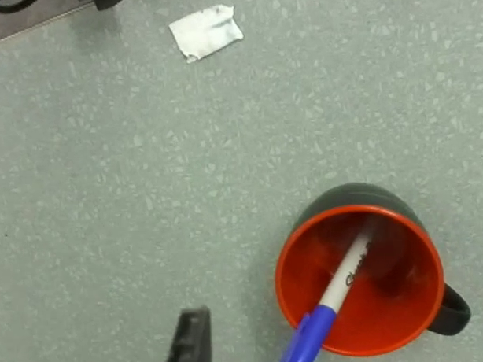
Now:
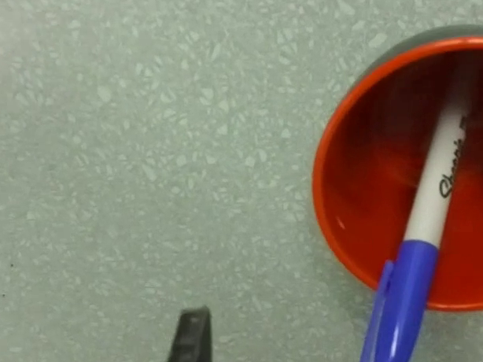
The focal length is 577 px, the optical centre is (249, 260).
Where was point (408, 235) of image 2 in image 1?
[322, 301]
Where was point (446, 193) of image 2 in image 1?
[349, 283]
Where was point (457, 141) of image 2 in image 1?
[362, 255]
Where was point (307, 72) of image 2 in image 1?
[282, 178]
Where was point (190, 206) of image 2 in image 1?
[170, 235]
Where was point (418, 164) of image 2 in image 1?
[337, 261]
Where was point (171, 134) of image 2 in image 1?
[176, 183]
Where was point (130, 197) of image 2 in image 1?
[126, 215]
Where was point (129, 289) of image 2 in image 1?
[97, 279]
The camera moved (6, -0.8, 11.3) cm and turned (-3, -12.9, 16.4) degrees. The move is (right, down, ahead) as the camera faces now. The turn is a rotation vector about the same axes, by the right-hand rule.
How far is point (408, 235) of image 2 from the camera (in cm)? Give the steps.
In image 1: (322, 301)
Lens distortion: small
Corrected for the turn = (322, 301) rotated by (3, 12.9, -16.4) degrees = (463, 230)
Disparity in x = 463 - 408 = 55 px
Pixels from centre = 463 - 249 = 214 px
Depth = (focal length * move right - pixels from centre * move ahead) / disparity = (577 * 6 - 214 * 11.3) / 55 = (3462 - 2418.2) / 55 = 1043.8 / 55 = 19.0 cm
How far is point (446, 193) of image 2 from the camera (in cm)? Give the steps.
In image 1: (349, 283)
Lens distortion: small
Corrected for the turn = (349, 283) rotated by (3, 12.9, -16.4) degrees = (487, 203)
Disparity in x = 487 - 446 = 41 px
Pixels from centre = 487 - 249 = 238 px
Depth = (focal length * move right - pixels from centre * move ahead) / disparity = (577 * 6 - 238 * 11.3) / 41 = (3462 - 2689.4) / 41 = 772.6 / 41 = 18.8 cm
